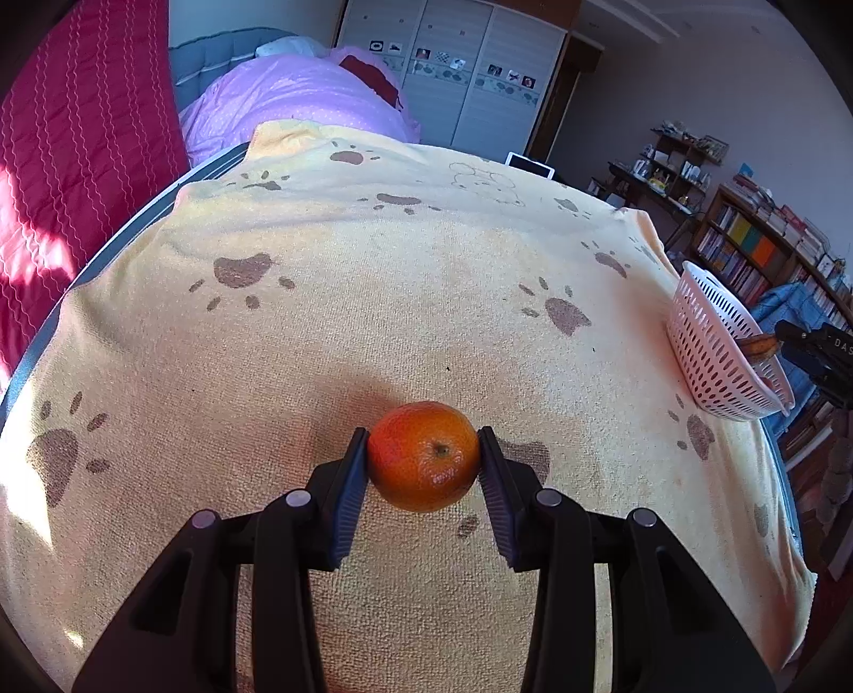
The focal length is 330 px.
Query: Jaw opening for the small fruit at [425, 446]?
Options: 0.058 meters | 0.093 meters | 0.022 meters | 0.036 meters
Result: 0.036 meters
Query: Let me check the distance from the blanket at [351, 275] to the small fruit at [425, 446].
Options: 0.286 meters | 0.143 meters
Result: 0.143 meters
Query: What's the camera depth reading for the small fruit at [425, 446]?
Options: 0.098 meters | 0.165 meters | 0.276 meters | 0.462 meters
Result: 0.098 meters
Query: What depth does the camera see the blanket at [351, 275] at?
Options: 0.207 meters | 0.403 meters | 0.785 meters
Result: 0.207 meters
